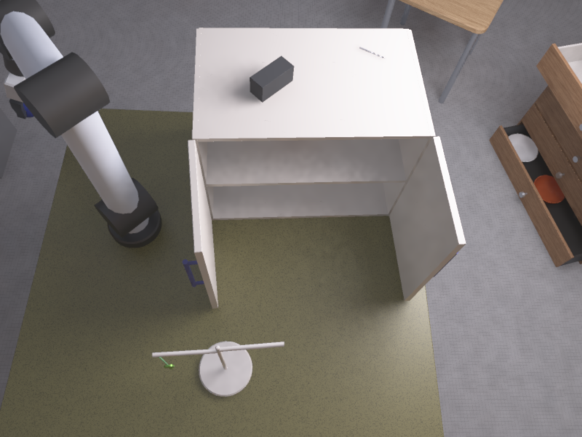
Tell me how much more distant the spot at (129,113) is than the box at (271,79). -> 0.45 meters.
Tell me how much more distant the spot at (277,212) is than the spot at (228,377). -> 0.20 meters.
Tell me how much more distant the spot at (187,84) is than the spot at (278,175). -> 1.16 meters.
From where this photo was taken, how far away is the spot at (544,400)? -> 1.74 meters.
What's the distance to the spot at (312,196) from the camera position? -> 1.32 meters.
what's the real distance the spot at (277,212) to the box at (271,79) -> 0.42 meters.
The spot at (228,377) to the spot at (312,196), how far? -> 0.52 meters.
